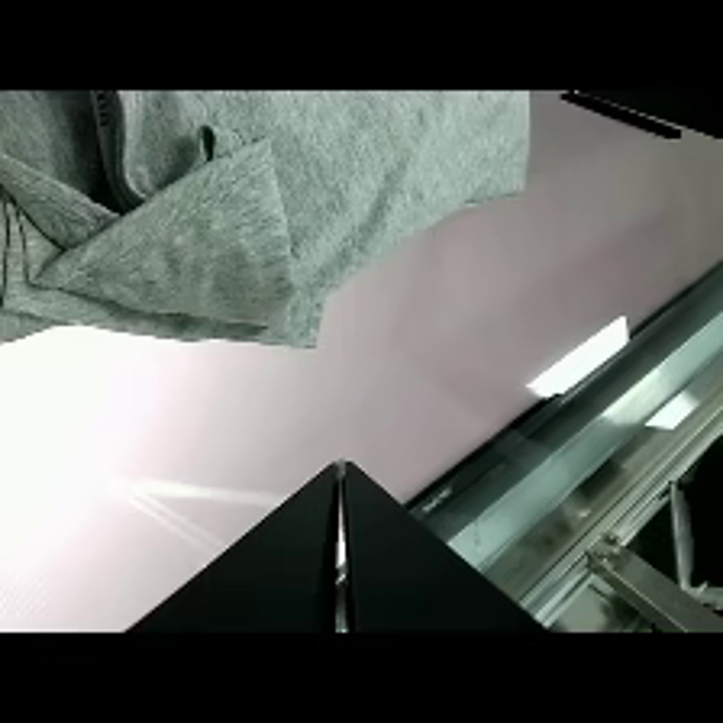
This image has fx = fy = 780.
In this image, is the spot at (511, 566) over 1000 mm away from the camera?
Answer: no
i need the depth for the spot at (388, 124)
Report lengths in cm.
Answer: It's 35.3 cm away.
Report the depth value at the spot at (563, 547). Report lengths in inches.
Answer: Looks like 24.1 in.
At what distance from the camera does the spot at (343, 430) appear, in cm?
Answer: I'd estimate 45.2 cm.
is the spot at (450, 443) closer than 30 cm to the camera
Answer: no
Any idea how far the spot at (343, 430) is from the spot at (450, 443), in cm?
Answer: Around 10.1 cm.
